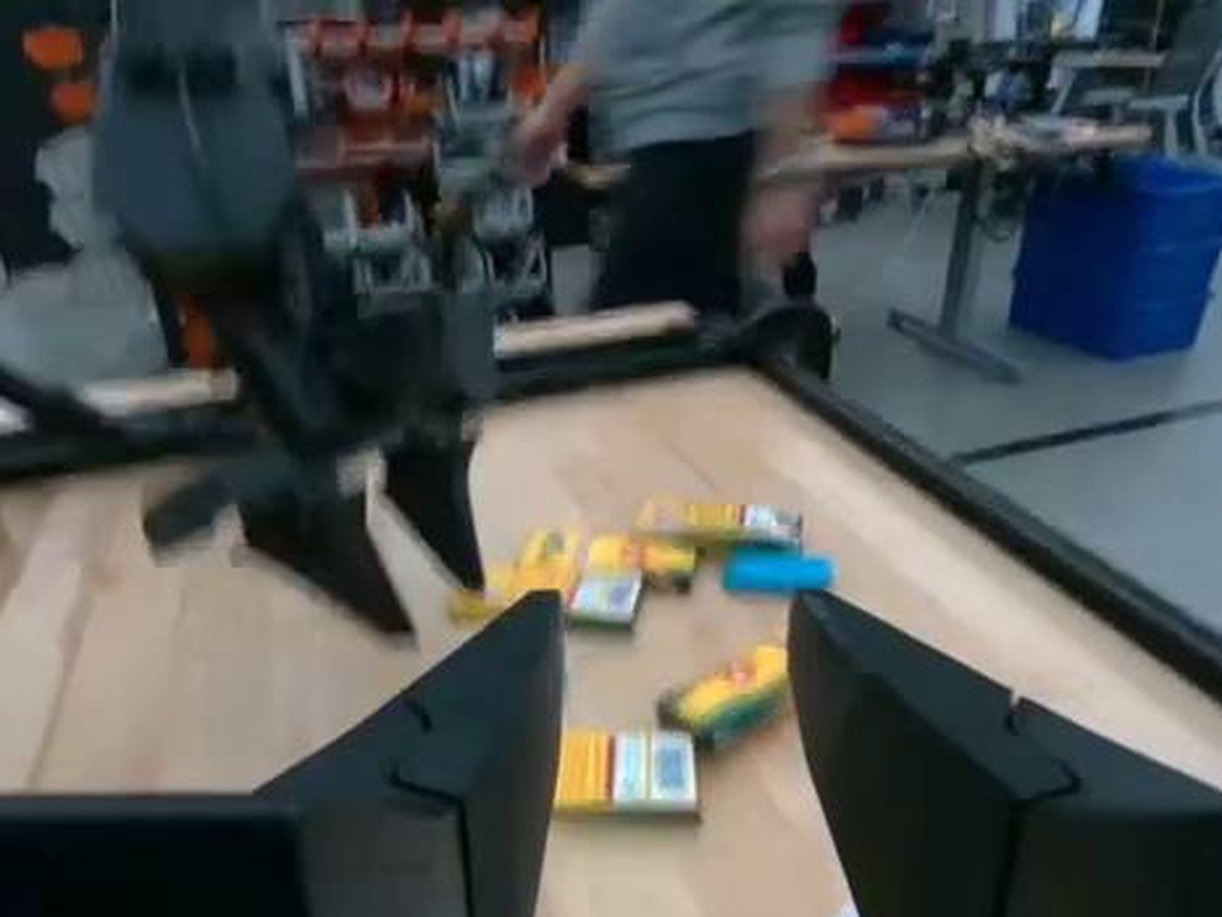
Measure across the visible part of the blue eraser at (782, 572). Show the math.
Real span: about 5.6 cm
Edge pixels: (724, 572), (831, 572)
Span in pixels = 831 - 724 = 107 px
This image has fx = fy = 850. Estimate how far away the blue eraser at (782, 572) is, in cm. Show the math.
Distance from the camera = focal length * real span / span in pixels = 850 * 5.6 / 107 = 44.5 cm
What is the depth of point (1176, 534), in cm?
201.6
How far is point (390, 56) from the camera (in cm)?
198.9
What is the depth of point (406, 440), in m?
0.383
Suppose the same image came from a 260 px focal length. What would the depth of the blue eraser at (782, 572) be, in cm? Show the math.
Distance from the camera = focal length * real span / span in pixels = 260 * 5.6 / 107 = 13.6 cm
